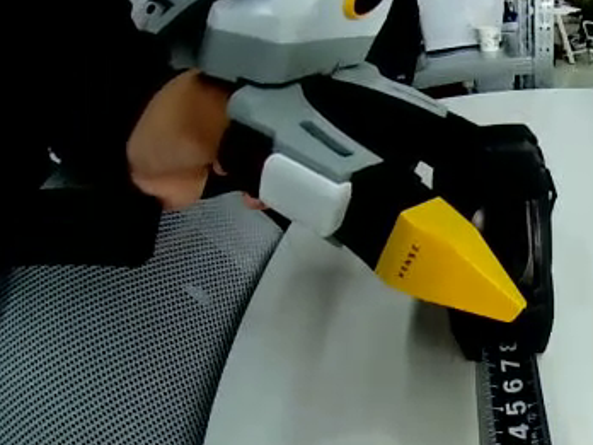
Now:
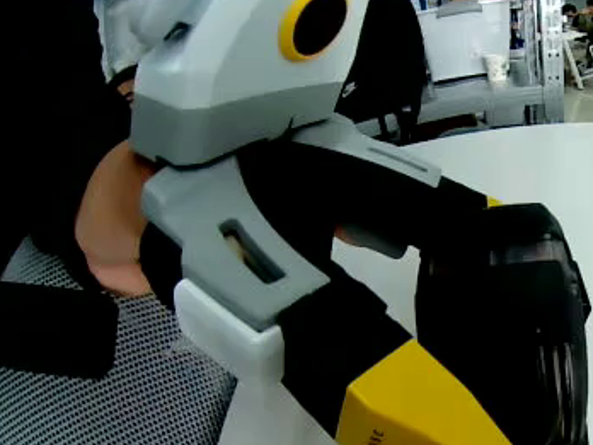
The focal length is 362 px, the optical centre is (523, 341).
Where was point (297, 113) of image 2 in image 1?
[343, 57]
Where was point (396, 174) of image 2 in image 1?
[414, 107]
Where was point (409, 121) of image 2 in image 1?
hidden
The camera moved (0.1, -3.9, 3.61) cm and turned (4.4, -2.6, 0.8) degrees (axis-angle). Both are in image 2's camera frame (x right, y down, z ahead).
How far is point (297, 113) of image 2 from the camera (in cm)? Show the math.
Same point in image 1: (343, 57)
Lens distortion: too large to triangulate
Depth by eye ≈ 8.7 cm
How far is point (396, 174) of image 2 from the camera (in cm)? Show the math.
Same point in image 1: (414, 107)
Lens distortion: too large to triangulate
Depth by eye ≈ 12.0 cm
